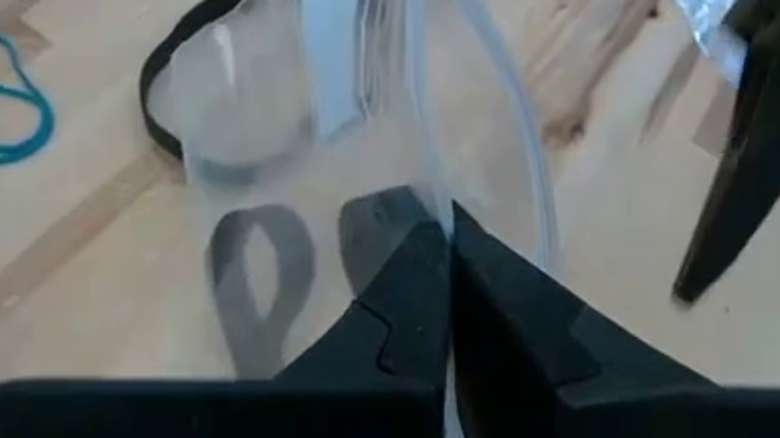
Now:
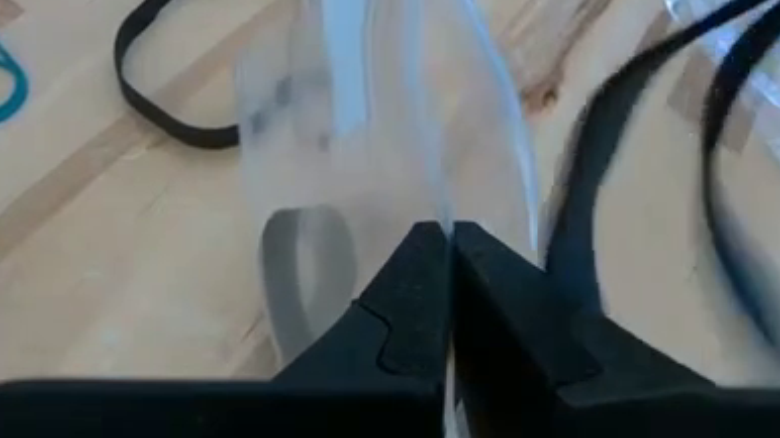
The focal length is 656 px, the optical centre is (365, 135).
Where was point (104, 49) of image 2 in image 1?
[129, 83]
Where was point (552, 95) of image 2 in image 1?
[579, 129]
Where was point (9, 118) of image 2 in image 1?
[35, 152]
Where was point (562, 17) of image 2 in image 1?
[588, 49]
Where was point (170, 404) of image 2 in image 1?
on the gripper
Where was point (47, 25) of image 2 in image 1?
[74, 58]
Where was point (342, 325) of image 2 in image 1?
on the gripper
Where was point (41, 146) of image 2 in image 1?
[66, 181]
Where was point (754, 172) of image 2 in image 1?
out of view
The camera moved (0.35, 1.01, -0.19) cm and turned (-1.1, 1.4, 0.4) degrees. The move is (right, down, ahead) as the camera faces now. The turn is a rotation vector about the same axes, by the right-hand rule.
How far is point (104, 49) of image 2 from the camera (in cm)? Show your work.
Same point in image 1: (129, 83)
Lens distortion: small
Without the rotation = (129, 83) rotated by (1.1, -1.4, -0.4) degrees = (110, 71)
Shift in y = 71 − 49 = 22 px
Pixels from centre = 71 − 135 = -64 px
Depth = (focal length × move down − pixels from centre × move ahead) / shift = (656 × 1.01 − (-64) × (-0.19)) / 22 = (662.56 − 12.16) / 22 = 650.4 / 22 = 29.6 cm
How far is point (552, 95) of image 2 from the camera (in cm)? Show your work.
Same point in image 1: (579, 129)
Lens distortion: small
Without the rotation = (579, 129) rotated by (1.1, -1.4, -0.4) degrees = (561, 115)
Shift in y = 115 − 95 = 20 px
Pixels from centre = 115 − 135 = -20 px
Depth = (focal length × move down − pixels from centre × move ahead) / shift = (656 × 1.01 − (-20) × (-0.19)) / 20 = (662.56 − 3.8) / 20 = 658.76 / 20 = 32.9 cm
